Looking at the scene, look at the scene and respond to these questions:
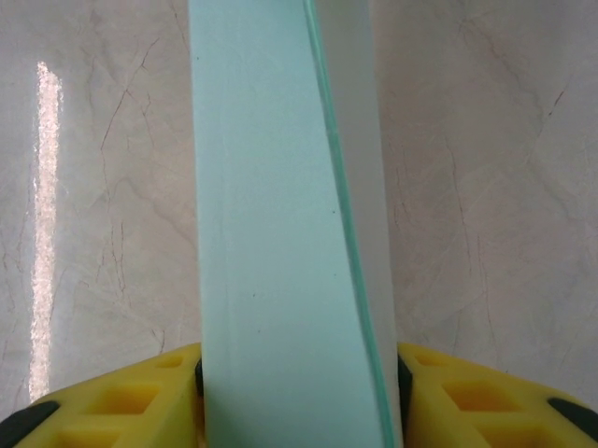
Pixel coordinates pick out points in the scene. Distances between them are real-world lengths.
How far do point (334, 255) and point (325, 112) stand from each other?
0.028 meters

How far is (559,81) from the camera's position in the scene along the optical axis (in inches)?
8.06

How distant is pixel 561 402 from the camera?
0.061 meters

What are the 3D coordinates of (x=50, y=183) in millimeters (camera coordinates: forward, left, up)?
(167, 112, 19)

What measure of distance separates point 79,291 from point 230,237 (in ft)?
0.418

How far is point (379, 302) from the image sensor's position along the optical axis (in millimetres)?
73

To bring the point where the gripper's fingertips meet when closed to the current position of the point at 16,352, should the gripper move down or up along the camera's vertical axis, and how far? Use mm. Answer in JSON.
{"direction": "down", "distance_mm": 21}

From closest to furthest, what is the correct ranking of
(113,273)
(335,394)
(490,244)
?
(335,394) → (113,273) → (490,244)

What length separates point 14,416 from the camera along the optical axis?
60 mm

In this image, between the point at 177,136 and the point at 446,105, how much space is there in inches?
5.52

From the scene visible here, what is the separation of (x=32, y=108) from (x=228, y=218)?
6.03 inches

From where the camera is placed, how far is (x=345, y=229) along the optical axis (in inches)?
2.83

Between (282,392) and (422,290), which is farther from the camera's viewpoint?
(422,290)

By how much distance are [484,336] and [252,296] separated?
16.2cm

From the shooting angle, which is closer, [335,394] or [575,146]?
[335,394]

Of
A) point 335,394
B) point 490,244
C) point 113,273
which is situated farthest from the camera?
point 490,244

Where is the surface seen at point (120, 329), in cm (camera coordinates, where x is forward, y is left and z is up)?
(16.6, 7.9, -4.8)

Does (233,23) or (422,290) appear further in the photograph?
(422,290)

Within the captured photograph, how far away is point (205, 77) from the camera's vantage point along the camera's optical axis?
0.074 meters

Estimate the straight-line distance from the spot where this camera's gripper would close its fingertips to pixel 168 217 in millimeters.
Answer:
107

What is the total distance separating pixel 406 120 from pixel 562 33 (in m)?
0.110

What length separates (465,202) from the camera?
0.192m

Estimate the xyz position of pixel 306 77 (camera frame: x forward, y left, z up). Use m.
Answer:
(0.073, -0.002, 0.029)

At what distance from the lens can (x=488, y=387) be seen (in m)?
0.068

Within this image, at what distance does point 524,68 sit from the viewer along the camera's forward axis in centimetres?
20.3

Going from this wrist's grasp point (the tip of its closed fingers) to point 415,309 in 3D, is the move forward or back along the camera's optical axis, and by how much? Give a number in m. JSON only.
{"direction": "forward", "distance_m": 0.091}

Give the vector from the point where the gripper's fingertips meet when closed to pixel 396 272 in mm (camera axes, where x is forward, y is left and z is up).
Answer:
(91, -50, 12)
